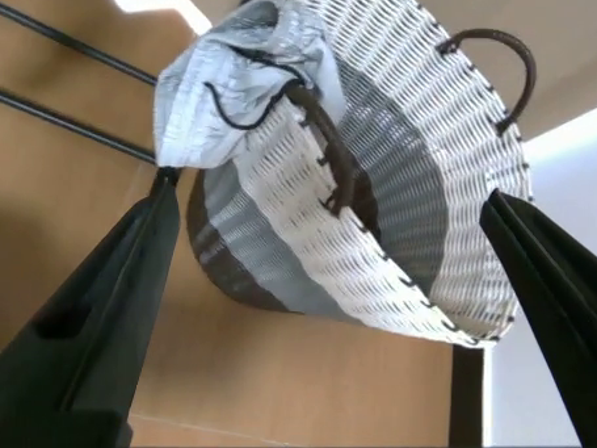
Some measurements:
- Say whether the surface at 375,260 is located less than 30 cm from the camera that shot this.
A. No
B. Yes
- A.
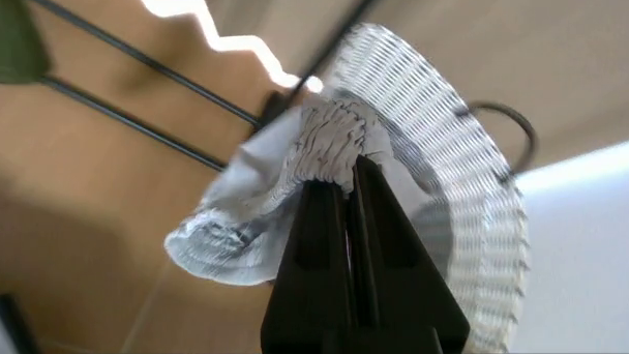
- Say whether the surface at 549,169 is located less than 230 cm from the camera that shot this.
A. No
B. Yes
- B.
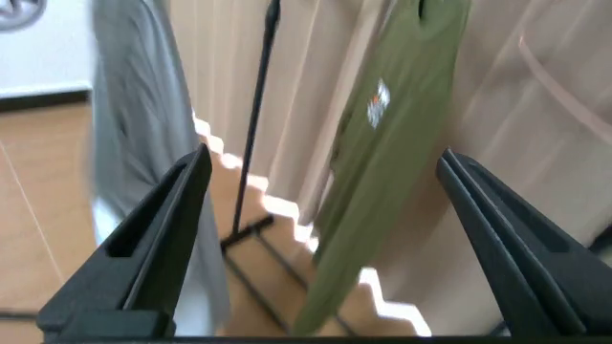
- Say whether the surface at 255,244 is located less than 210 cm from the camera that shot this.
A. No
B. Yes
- B.
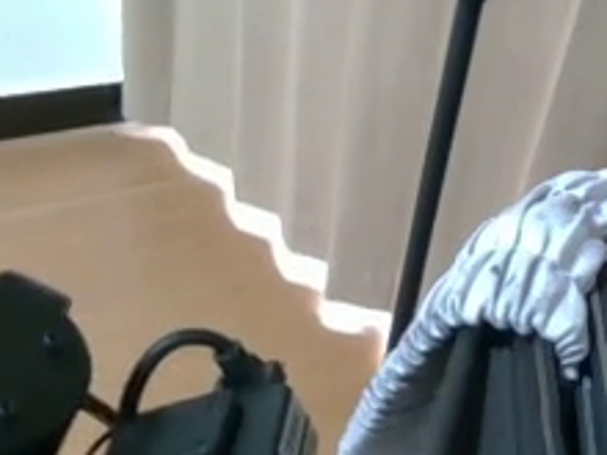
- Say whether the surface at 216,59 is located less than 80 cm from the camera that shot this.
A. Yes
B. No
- B.
